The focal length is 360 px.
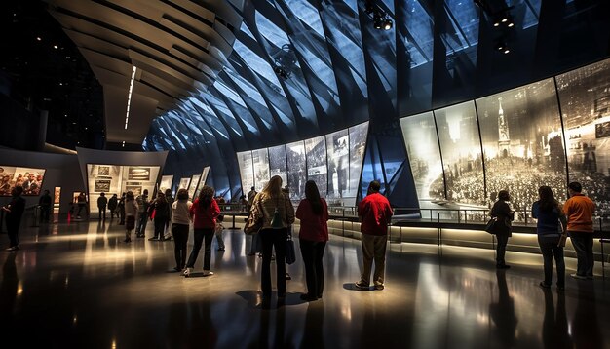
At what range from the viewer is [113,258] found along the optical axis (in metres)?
7.62

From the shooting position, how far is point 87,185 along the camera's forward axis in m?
22.2

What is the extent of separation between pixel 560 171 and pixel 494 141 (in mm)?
2223

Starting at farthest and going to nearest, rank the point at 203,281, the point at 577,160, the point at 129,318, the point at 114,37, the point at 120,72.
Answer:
the point at 120,72, the point at 114,37, the point at 577,160, the point at 203,281, the point at 129,318

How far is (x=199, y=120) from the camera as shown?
31.3m

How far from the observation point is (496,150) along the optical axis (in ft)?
37.7

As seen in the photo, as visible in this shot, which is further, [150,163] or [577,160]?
[150,163]

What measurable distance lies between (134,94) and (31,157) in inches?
327

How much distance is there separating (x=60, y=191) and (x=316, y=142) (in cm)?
1771

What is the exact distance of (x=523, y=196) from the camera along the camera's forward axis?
10805 millimetres

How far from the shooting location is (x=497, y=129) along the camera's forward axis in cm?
1145

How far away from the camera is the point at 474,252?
362 inches

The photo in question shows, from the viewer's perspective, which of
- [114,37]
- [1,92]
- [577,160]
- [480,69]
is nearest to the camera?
[577,160]

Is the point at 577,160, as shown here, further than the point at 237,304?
Yes

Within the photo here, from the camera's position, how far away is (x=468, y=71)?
1173cm

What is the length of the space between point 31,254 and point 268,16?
12464 mm

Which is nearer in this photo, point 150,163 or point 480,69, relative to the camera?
point 480,69

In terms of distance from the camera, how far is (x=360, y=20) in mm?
13477

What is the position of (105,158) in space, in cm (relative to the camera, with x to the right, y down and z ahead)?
(-1294, -104, 2309)

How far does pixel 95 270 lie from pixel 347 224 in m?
9.37

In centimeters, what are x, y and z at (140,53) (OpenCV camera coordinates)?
(-698, -516, 1511)

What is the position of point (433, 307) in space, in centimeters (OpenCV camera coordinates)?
(154, 160, 428)

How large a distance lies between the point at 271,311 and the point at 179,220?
3228 mm
